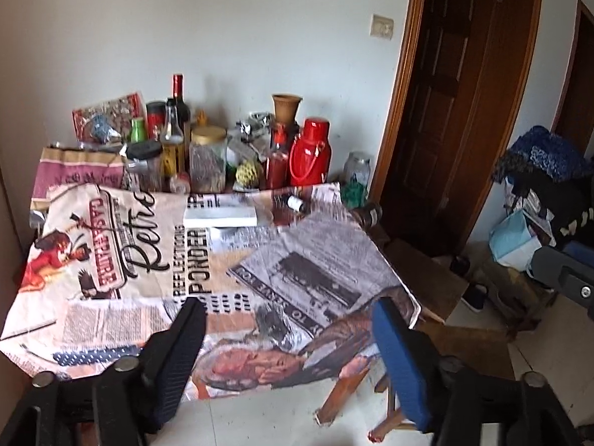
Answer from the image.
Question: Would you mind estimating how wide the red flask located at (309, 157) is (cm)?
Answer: 10.4 cm

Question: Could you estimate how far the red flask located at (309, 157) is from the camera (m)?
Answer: 0.762 m

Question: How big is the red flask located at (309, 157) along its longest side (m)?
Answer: 0.172 m

